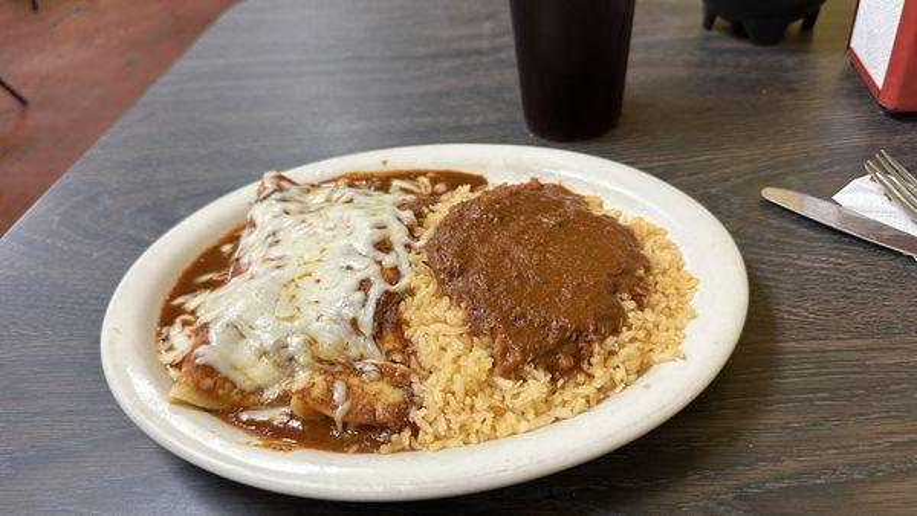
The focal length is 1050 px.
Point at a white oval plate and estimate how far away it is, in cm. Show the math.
Location: (459, 461)
Opposite edges: (115, 388), (743, 296)
Size in the image = √((743 − 115)² + (388 − 296)²) = 635 px
Actual size ≈ 28.1 cm
Depth = focal length × actual size ÷ size in the image = 1050 × 28.1 ÷ 635 = 46.5 cm
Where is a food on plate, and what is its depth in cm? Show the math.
Location: (419, 312)
Opposite edges: (158, 335), (694, 289)
Size in the image = √((694 − 158)² + (335 − 289)²) = 538 px
Actual size ≈ 25.7 cm
Depth = focal length × actual size ÷ size in the image = 1050 × 25.7 ÷ 538 = 50.2 cm
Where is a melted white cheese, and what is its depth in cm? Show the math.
Location: (304, 283)
Opposite edges: (222, 373), (396, 191)
Size in the image = √((396 − 222)² + (373 − 191)²) = 252 px
Actual size ≈ 12.5 cm
Depth = focal length × actual size ÷ size in the image = 1050 × 12.5 ÷ 252 = 52.1 cm
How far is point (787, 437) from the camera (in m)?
0.45
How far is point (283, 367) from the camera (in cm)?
49.0
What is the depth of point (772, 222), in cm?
57.6
